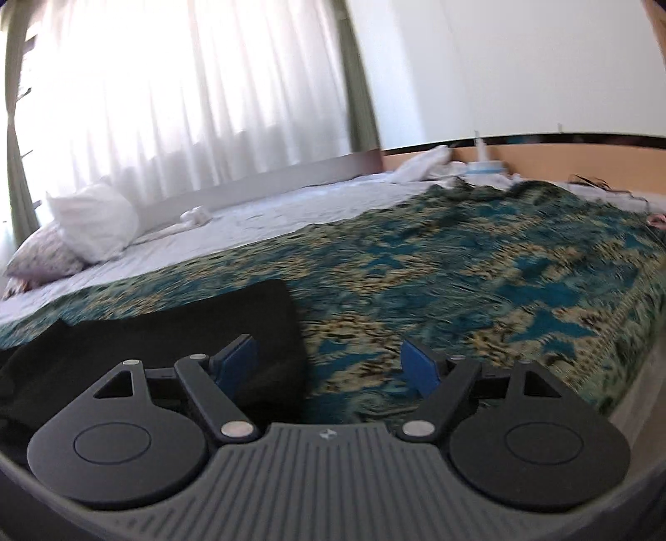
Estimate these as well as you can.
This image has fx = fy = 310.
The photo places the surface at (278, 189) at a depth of 68.8 inches.
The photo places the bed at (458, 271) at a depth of 12.2 inches.
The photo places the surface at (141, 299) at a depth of 17.4 inches.
